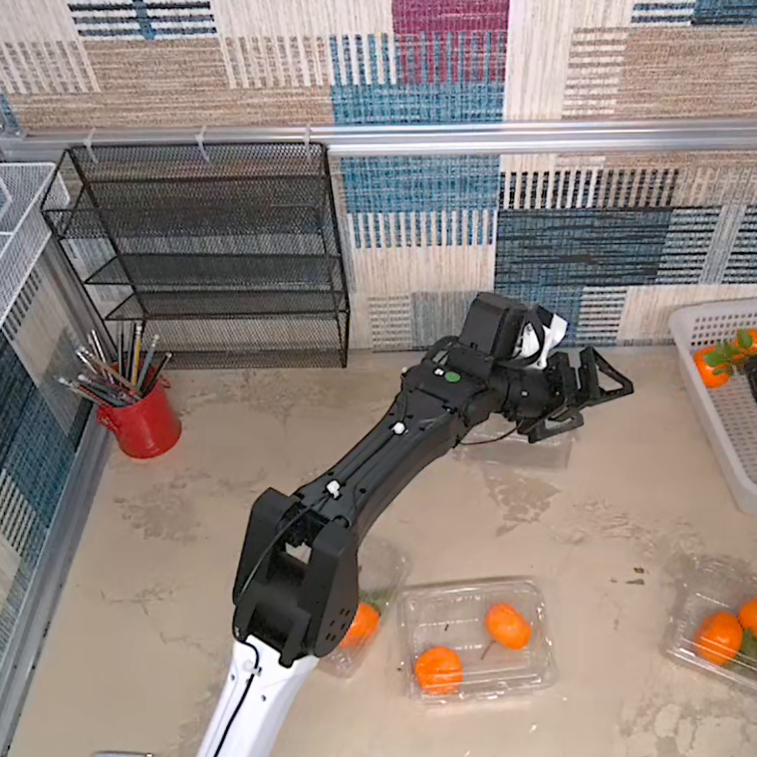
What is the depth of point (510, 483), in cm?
107.8
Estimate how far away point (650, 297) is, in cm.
120.6
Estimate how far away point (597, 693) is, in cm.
88.0
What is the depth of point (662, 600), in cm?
94.4
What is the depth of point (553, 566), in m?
0.990
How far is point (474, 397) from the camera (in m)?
0.747
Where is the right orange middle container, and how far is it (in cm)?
(503, 621), 88.8 cm
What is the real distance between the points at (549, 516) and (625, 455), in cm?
14.2
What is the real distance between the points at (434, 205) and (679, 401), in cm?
47.3
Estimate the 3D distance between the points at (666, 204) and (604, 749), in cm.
72.9
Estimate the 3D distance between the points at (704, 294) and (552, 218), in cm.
29.6
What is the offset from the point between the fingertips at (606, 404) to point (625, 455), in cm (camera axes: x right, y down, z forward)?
6.0, 6.7, 15.4
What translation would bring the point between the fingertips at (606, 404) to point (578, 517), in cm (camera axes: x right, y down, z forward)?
-1.2, 15.1, 12.3
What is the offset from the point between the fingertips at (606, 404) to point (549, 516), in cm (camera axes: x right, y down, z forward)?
-5.1, 14.9, 12.4
